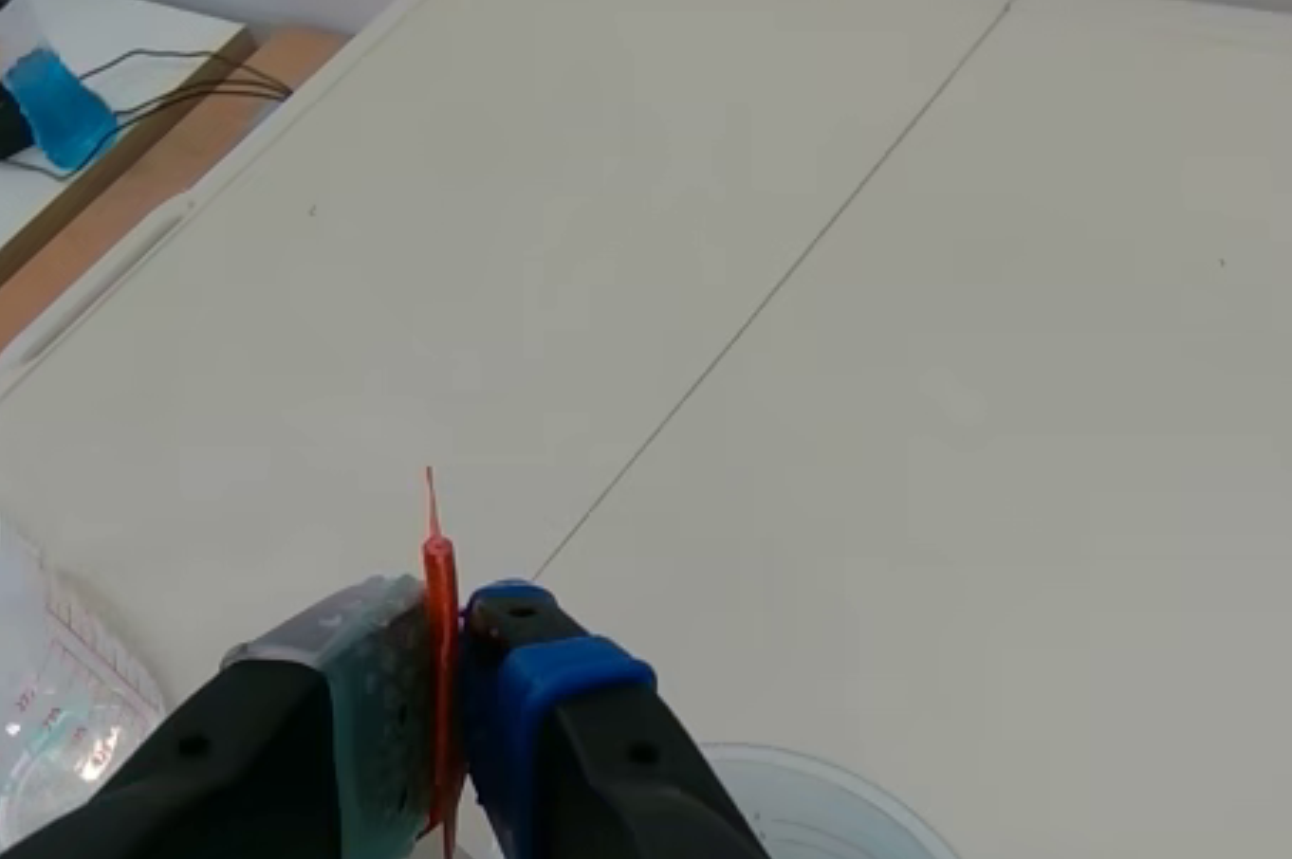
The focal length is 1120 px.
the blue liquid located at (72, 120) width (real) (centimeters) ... 5.8
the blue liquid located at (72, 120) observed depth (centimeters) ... 93.7
